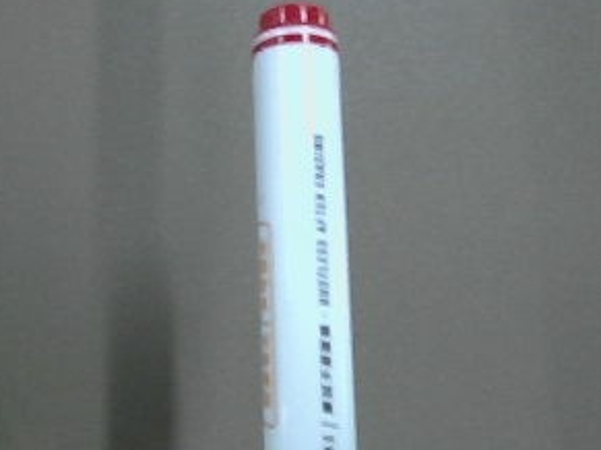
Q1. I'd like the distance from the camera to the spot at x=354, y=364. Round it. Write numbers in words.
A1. twenty-four centimetres

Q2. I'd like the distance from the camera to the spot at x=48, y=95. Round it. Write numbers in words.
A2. twenty-four centimetres

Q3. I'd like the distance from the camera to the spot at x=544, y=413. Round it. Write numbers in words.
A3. twenty-five centimetres

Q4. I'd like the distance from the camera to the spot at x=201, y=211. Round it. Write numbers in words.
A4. twenty-four centimetres

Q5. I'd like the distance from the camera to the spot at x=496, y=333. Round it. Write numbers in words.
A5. twenty-five centimetres

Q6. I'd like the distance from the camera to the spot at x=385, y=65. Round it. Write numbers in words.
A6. twenty-six centimetres

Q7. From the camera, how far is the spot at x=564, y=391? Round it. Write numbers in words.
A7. twenty-five centimetres

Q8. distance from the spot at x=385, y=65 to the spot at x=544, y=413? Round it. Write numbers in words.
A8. ten centimetres

